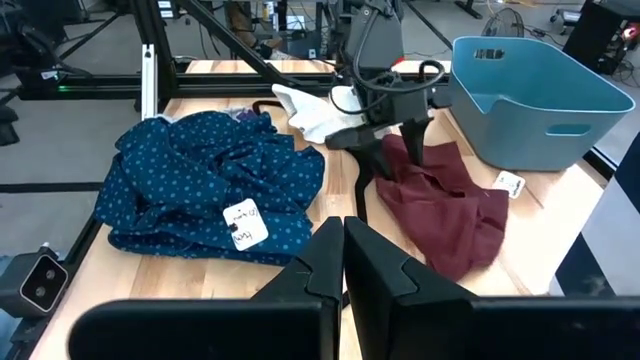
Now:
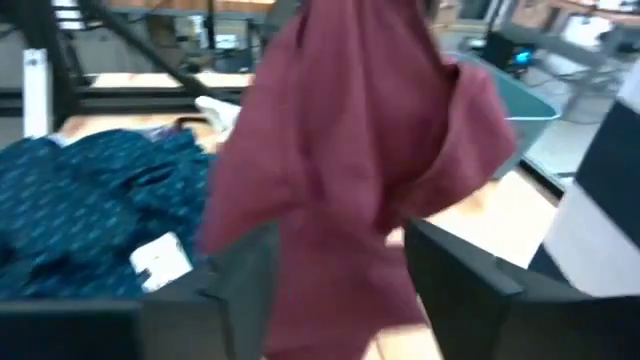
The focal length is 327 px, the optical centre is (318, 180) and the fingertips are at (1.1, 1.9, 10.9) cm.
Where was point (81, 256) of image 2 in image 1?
[190, 209]
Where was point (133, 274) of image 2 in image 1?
[225, 226]
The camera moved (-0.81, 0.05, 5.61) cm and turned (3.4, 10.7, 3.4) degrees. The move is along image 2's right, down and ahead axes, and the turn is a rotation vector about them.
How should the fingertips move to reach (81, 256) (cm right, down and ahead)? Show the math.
Match in image 1: (190, 209)
Lens distortion: small, but the shift is too small to rely on once the turn is undone
Estimated depth ≈ 25.1 cm
Right of the camera ≈ -18.4 cm
Down from the camera ≈ 5.9 cm
Offset = (right, down, depth) - fingertips = (-18.4, 5.9, 25.1) - (1.1, 1.9, 10.9) = (-19.5, 4.0, 14.2) cm
Between the fingers? no
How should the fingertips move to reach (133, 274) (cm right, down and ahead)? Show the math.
Match in image 1: (225, 226)
Lens distortion: small
With the camera's turn undone = (225, 226) rotated by (-3.4, -10.7, -3.4) degrees = (157, 258)
Parallax in x = 157 - 133 = 24 px
Pixels from centre = 157 - 318 = -161 px
Depth = (focal length * move right - pixels from centre * move ahead) / parallax = (327 * (-0.81) - (-161) * 5.61) / 24 = (-264.87 - (-903.21)) / 24 = 638.34 / 24 = 26.6 cm
Right of the camera ≈ -15.2 cm
Down from the camera ≈ 7.7 cm
Offset = (right, down, depth) - fingertips = (-15.2, 7.7, 26.6) - (1.1, 1.9, 10.9) = (-16.3, 5.8, 15.7) cm
Between the fingers? no
